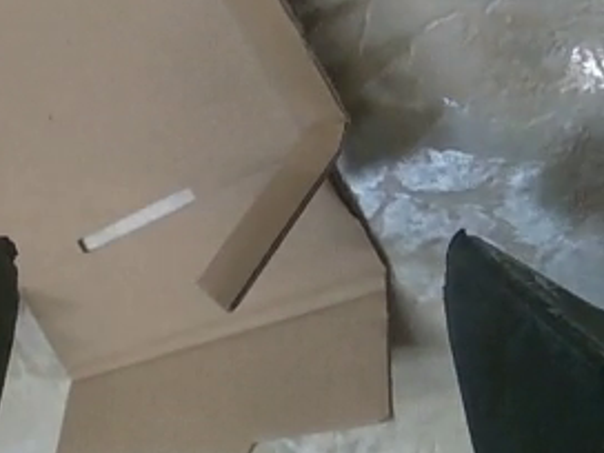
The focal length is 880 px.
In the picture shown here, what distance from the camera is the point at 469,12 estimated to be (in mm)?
155

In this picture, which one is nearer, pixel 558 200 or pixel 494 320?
pixel 494 320

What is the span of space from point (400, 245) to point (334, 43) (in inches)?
1.75

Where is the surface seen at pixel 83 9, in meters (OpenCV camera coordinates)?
(-0.053, -0.052, 0.204)

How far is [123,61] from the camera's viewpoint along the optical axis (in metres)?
0.204

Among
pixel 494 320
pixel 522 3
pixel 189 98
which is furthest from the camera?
pixel 189 98

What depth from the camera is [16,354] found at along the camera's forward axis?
0.287m

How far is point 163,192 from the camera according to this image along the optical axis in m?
0.215

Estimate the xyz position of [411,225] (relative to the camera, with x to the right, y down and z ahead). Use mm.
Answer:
(22, -1, 182)

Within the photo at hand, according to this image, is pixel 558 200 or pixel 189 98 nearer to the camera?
pixel 558 200

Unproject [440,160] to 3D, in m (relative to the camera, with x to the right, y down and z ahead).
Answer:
(0.027, -0.013, 0.171)

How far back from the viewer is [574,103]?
15.2 cm

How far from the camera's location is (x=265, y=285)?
21.1 centimetres

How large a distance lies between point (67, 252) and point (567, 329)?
0.569 feet

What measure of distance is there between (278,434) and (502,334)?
0.092 metres

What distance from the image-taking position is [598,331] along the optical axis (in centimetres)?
10.4

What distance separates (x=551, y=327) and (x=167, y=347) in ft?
0.502

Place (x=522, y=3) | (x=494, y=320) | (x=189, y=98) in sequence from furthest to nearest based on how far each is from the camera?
(x=189, y=98), (x=522, y=3), (x=494, y=320)

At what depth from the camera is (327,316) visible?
0.666 feet

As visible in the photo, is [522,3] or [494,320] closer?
[494,320]

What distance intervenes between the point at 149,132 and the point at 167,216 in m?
0.022

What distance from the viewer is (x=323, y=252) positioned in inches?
7.74

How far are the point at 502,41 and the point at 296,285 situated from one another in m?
0.078
